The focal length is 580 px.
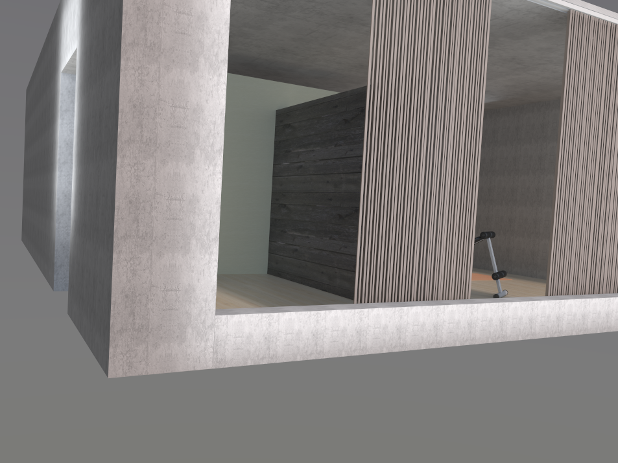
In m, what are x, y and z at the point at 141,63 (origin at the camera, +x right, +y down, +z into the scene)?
(-0.87, -0.87, 3.01)

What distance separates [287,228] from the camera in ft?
23.3

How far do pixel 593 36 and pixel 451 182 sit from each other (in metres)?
2.08

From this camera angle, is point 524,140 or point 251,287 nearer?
point 251,287

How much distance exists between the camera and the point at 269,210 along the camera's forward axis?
755cm

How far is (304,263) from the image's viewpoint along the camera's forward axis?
6713 millimetres

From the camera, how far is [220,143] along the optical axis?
3247 millimetres

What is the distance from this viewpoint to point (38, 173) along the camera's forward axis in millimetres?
7674

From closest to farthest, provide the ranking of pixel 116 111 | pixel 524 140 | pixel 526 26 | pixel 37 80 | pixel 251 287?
pixel 116 111 < pixel 526 26 < pixel 251 287 < pixel 37 80 < pixel 524 140

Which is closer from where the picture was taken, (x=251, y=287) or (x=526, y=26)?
(x=526, y=26)

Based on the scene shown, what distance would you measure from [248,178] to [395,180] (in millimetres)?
3562

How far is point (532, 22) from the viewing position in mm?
5402

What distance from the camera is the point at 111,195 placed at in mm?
3093

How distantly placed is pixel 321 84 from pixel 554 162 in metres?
3.75

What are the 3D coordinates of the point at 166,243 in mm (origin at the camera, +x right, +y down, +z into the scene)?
(-773, 67, 3137)

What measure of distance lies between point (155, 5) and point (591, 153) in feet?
13.1

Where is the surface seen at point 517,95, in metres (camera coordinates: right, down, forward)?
(3.13, -2.05, 8.65)

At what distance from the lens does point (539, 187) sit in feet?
29.5

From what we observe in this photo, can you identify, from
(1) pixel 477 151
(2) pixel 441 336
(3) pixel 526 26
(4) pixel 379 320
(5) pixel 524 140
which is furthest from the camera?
(5) pixel 524 140

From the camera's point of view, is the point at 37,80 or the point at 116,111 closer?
the point at 116,111

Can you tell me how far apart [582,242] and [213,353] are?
11.9 feet

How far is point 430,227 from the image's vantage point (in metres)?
4.31

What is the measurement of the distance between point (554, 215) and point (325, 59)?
3577mm
